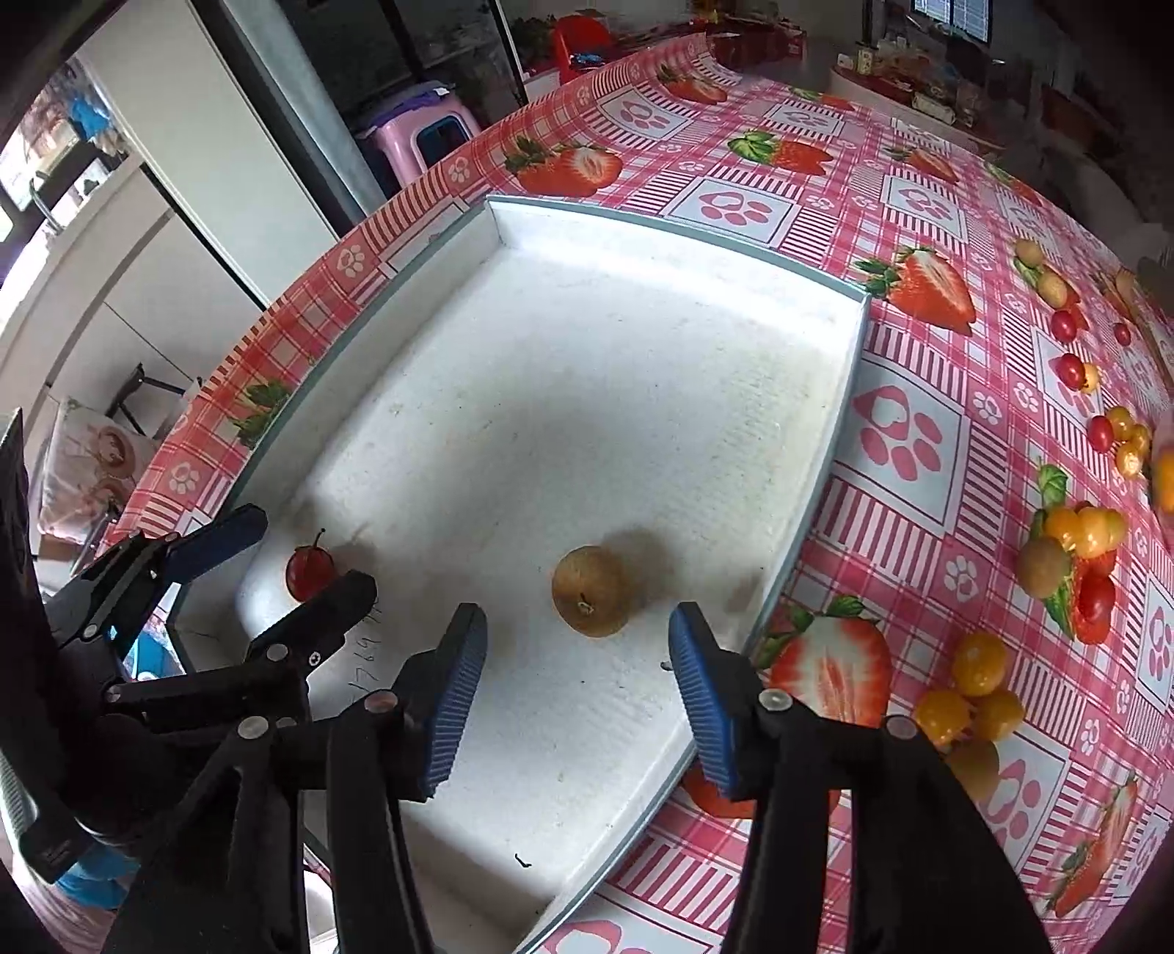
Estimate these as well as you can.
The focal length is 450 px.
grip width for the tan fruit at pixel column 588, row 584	24 mm
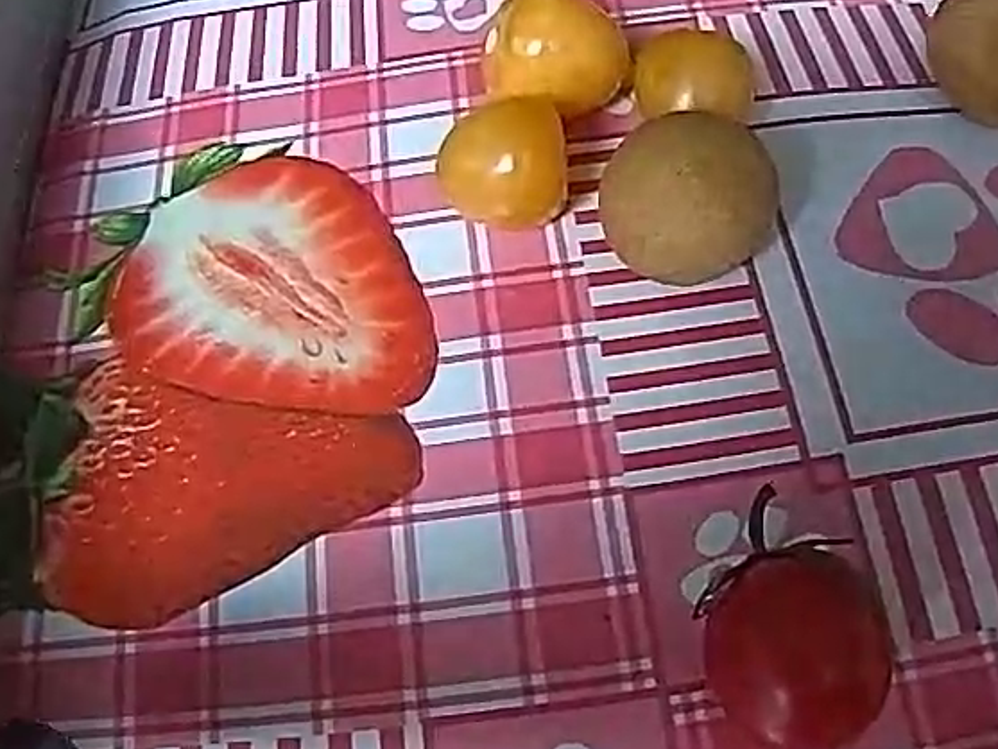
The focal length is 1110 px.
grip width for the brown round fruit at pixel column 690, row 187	26 mm
